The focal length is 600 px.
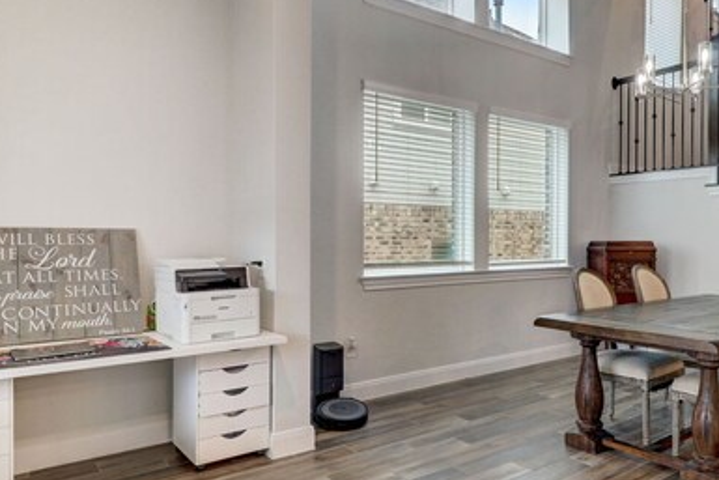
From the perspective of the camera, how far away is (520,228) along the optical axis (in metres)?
5.44

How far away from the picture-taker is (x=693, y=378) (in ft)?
9.92

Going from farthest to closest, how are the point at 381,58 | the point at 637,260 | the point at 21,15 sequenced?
the point at 637,260, the point at 381,58, the point at 21,15

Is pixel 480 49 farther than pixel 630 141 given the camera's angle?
No

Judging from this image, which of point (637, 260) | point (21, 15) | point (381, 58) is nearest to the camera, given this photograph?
point (21, 15)

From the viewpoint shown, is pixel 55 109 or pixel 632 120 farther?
pixel 632 120

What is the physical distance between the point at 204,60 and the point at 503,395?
10.2 ft

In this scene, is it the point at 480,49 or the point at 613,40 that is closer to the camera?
the point at 480,49

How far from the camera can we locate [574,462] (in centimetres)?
316

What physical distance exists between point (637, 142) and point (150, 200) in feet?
16.8

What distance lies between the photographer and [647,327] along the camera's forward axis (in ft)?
9.79

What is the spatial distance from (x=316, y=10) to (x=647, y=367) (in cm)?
313

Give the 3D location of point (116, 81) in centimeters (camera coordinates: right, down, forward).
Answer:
(-134, -89, 346)

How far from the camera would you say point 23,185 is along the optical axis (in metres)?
3.22

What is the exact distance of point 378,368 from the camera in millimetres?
4485

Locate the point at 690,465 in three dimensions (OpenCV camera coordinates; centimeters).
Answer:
(164, 112, 285)

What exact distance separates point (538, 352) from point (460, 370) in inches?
39.7

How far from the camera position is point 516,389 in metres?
4.62

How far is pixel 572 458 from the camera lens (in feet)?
10.5

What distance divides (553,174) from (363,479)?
147 inches

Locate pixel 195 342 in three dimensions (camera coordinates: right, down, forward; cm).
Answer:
(-82, 52, 310)

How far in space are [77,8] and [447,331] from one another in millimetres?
3347

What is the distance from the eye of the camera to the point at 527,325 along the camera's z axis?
17.8 ft
